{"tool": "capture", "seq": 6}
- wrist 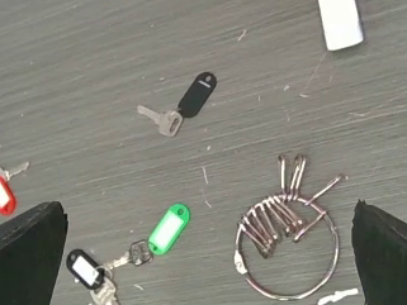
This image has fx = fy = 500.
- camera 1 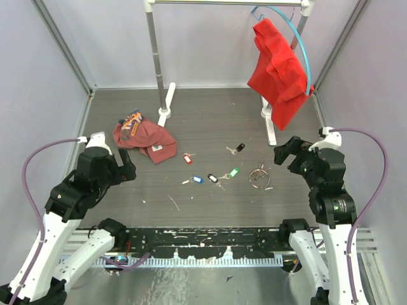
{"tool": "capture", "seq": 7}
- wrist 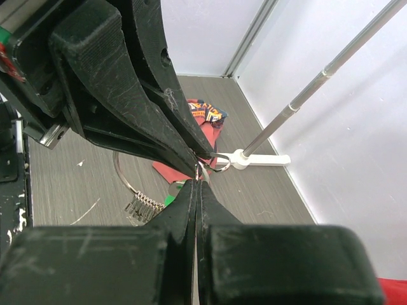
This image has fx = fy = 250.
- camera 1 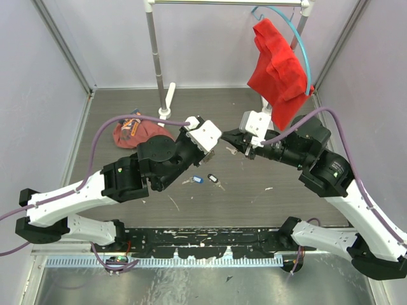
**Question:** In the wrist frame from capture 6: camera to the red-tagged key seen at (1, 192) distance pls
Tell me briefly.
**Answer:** I'd say 523 millimeters.

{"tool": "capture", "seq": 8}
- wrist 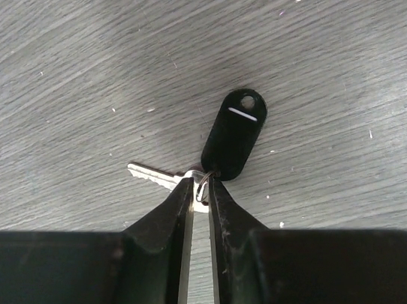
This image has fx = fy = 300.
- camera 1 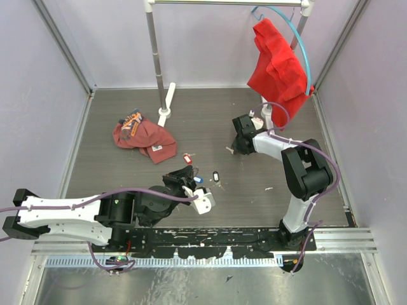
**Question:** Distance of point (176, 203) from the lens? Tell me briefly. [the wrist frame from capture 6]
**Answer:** It's about 442 millimeters away.

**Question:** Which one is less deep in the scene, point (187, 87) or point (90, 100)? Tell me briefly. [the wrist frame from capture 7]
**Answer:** Point (90, 100) is nearer the lens.

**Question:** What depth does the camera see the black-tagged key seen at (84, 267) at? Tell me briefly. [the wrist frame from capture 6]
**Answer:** Its depth is about 460 millimeters.

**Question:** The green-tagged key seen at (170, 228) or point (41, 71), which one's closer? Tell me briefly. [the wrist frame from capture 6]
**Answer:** It's the green-tagged key seen at (170, 228).

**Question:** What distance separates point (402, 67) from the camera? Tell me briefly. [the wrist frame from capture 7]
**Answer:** Roughly 547 millimeters from the viewpoint.

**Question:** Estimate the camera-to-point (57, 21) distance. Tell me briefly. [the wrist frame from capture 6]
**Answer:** It's roughly 566 millimeters from the lens.

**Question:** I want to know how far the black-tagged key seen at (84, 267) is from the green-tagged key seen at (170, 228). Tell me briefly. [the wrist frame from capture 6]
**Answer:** 93 millimeters or so.

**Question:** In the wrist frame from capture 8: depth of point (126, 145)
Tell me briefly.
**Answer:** 162 millimeters from the camera.

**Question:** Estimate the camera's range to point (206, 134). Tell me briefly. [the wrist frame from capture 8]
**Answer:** Looks like 148 millimeters.

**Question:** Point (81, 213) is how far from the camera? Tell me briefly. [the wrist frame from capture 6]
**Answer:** It's about 481 millimeters away.

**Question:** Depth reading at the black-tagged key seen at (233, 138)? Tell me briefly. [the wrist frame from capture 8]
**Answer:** I'd estimate 142 millimeters.

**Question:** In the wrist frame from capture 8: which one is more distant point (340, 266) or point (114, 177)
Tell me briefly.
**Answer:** Point (114, 177) is farther.

